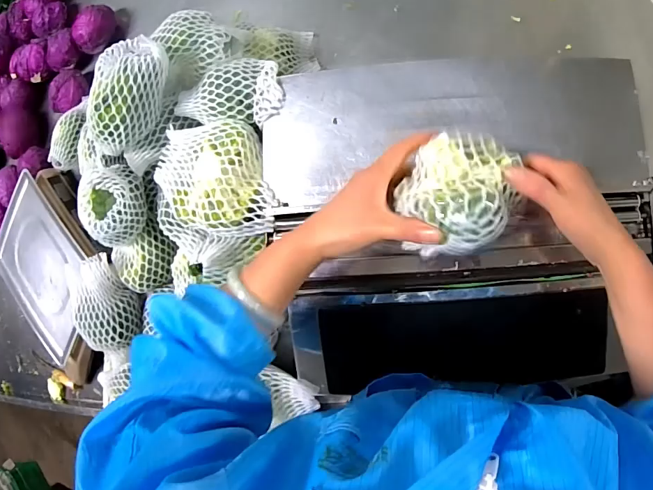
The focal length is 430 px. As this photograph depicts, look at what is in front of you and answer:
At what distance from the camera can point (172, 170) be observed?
0.555 metres

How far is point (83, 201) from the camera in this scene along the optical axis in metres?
0.563

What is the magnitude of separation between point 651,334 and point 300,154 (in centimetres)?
43.3

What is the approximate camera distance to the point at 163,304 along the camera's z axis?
0.368 meters

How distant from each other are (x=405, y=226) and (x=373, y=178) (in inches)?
2.38

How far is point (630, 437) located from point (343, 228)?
0.292 m

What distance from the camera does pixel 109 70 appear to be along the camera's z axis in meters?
0.480

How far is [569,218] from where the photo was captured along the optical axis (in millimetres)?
303

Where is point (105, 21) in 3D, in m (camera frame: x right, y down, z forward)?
(-0.492, -0.450, 0.727)

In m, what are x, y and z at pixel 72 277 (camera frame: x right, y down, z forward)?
(-0.432, 0.055, 0.628)

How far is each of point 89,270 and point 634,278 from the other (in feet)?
2.388

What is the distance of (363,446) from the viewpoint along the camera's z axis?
26.4 centimetres

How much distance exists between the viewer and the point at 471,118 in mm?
474

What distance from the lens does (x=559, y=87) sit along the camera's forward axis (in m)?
0.445

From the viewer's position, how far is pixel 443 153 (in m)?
0.360

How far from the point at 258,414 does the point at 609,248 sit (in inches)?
13.72

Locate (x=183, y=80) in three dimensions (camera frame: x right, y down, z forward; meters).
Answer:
(-0.230, -0.246, 0.603)
